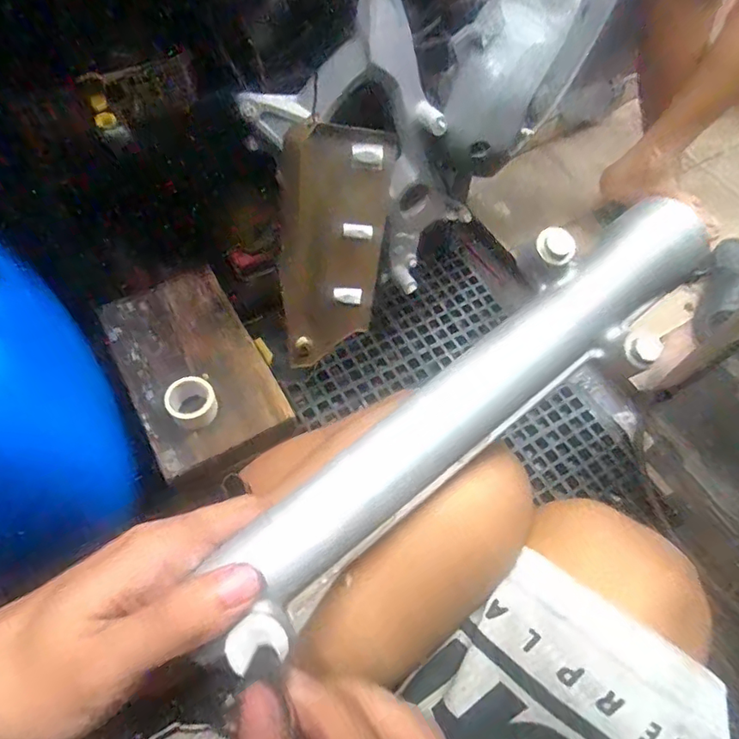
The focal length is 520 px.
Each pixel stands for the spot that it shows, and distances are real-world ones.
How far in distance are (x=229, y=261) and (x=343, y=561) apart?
0.577 meters

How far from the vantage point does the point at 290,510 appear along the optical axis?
0.695 feet

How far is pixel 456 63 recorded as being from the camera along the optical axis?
628 millimetres

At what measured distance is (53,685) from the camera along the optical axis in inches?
7.09

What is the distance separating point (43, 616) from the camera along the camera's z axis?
0.191 metres

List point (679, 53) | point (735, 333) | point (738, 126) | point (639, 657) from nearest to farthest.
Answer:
point (639, 657)
point (735, 333)
point (679, 53)
point (738, 126)

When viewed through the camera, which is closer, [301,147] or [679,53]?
[301,147]

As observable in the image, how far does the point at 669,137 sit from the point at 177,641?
3.496 feet

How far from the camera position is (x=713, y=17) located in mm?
785

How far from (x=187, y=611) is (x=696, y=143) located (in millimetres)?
1446

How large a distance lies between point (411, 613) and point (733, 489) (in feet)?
2.507

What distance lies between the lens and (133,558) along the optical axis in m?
0.199

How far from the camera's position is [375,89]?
626 mm

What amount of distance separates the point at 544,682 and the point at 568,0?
70.7cm

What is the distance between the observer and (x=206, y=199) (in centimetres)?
64.6

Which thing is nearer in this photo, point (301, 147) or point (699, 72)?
point (301, 147)

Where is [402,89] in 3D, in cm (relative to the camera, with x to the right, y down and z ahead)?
(4.0, -34.2, 63.3)

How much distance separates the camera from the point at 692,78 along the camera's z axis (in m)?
0.846

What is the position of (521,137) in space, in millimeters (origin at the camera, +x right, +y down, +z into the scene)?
(197, -302, 671)

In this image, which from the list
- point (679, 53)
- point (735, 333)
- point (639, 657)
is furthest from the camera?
point (679, 53)

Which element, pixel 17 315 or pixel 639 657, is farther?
pixel 17 315

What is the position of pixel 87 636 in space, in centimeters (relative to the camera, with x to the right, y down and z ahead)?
(-10.0, 9.5, 18.4)

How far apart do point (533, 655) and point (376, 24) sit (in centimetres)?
62.0
